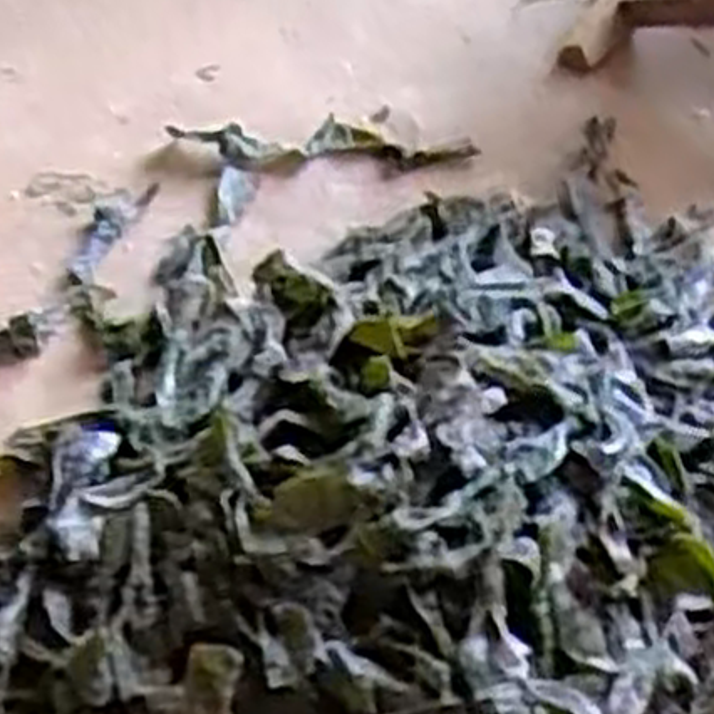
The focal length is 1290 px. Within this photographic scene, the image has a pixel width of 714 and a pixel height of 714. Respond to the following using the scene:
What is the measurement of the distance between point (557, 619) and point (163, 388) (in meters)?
0.26

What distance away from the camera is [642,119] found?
888 millimetres

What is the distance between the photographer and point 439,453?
60.1 cm

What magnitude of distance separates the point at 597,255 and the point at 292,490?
290mm

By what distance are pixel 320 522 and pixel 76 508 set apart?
0.15 metres

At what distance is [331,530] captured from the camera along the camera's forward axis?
1.918 feet

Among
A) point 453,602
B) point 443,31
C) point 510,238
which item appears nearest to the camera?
point 453,602

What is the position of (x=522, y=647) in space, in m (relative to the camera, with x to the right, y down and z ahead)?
(0.069, 0.121, 0.564)

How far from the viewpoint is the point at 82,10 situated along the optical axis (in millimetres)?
1017

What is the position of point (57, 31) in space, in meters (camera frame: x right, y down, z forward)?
(-0.242, -0.262, 1.014)

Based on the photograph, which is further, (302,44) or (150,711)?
(302,44)

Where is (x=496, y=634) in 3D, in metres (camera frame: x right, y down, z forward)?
(0.057, 0.113, 0.552)

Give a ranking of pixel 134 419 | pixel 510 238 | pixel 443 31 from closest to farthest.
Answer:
pixel 134 419 < pixel 510 238 < pixel 443 31

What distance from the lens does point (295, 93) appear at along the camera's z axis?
3.057 ft

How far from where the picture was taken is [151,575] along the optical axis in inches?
24.95

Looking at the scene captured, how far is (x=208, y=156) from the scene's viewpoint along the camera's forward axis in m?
0.87

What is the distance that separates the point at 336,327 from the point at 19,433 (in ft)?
0.62

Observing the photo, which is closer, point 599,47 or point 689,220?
point 689,220

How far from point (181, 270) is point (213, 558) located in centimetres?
25.0

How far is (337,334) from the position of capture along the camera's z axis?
69.3 cm

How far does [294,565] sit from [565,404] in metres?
0.16

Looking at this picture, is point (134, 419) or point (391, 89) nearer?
point (134, 419)

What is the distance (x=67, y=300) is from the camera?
80.1cm
